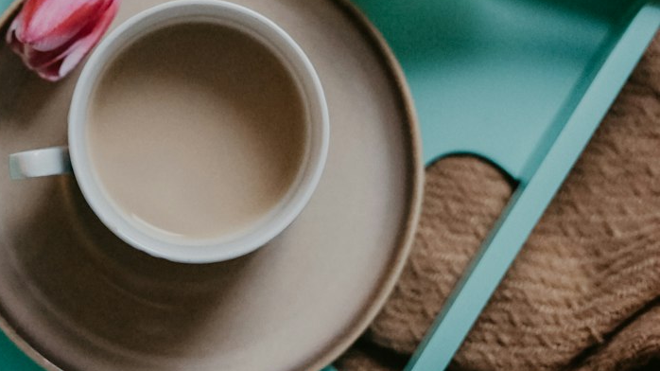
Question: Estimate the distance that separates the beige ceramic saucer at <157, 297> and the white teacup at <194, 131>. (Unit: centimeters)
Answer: 5.4 cm

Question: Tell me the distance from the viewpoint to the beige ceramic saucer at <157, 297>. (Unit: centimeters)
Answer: 47.9 cm

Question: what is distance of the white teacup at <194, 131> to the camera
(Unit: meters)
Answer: 0.481 m

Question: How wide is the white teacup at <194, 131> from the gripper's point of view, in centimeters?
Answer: 8.2 cm

